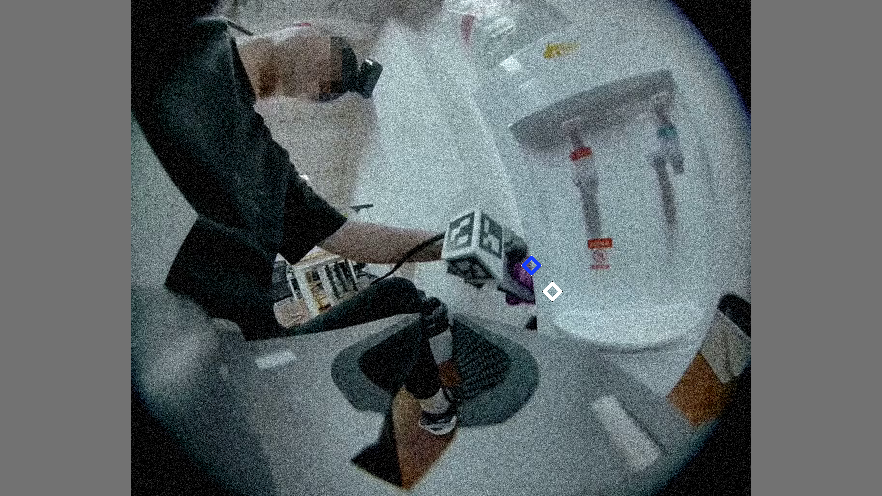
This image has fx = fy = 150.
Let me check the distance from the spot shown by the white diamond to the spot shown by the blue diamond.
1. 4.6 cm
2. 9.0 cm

1

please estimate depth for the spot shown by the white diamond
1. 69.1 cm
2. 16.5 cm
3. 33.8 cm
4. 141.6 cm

2

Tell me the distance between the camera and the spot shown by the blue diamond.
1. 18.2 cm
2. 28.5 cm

1

